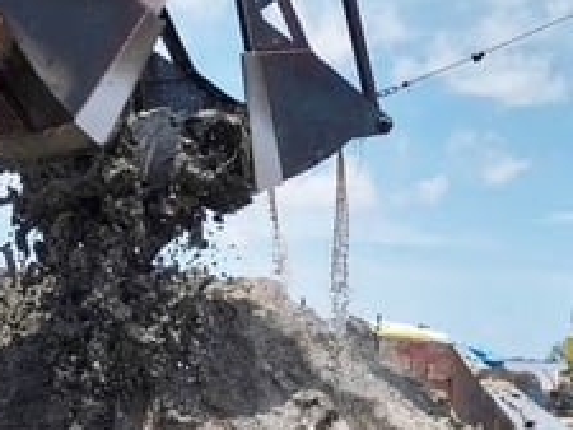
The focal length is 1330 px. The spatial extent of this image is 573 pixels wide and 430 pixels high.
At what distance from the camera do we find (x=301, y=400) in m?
5.72

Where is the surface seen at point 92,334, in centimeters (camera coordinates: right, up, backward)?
(-75, -46, -513)

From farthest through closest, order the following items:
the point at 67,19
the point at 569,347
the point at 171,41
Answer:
the point at 569,347
the point at 171,41
the point at 67,19

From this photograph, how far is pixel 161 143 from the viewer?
209 inches

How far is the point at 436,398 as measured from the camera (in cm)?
796

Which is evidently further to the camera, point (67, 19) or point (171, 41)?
point (171, 41)

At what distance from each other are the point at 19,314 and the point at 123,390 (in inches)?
37.5

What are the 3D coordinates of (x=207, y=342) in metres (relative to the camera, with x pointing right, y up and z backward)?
(-0.34, -0.55, -5.76)

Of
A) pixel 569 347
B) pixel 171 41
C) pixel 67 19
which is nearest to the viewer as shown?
pixel 67 19

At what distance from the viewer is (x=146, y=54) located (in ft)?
17.0

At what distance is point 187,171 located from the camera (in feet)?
17.4

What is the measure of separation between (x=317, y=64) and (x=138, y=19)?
890 mm

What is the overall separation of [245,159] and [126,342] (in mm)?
914

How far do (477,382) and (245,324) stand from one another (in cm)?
201

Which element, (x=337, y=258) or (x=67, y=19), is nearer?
(x=67, y=19)

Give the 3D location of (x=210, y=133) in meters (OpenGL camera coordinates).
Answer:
(-0.32, 0.33, -5.49)

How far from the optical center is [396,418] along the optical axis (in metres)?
6.31

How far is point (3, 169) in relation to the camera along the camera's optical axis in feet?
17.6

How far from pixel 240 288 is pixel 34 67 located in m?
2.64

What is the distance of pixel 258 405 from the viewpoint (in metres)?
5.58

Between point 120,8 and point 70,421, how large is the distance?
1595 mm

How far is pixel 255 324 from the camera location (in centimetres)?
642
